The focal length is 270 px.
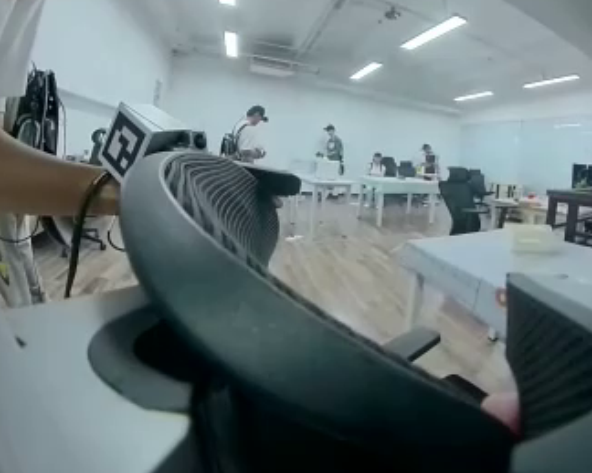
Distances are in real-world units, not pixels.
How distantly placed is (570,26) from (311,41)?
457.1 centimetres

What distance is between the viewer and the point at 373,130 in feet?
18.660

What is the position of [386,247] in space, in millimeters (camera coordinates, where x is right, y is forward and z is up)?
(1104, 3395, -170)

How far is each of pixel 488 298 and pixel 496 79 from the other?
6225 mm

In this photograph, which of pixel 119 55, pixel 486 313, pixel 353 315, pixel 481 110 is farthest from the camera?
pixel 481 110

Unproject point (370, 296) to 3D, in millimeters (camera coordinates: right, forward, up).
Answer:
(579, 2270, -506)

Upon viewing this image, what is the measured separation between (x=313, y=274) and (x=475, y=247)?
5.538 feet

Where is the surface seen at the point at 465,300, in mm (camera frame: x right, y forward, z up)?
(581, 903, -263)

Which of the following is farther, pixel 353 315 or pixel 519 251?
pixel 353 315

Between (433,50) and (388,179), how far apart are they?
113.51 inches

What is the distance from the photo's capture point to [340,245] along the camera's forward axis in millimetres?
3462

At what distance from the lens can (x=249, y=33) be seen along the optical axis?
455.2cm

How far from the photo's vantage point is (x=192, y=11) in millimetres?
3752

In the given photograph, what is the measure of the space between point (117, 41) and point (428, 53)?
216.47 inches

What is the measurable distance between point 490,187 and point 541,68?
9.502 feet

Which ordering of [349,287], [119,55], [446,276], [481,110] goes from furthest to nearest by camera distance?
1. [481,110]
2. [119,55]
3. [349,287]
4. [446,276]

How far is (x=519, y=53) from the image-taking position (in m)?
3.201

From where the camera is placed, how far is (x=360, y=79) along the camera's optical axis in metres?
5.272

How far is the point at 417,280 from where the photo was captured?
3.994 feet

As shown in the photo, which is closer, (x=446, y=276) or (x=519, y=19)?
(x=446, y=276)

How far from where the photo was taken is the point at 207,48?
5.114 m

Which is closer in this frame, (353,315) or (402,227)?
(353,315)

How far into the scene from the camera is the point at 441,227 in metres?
4.199
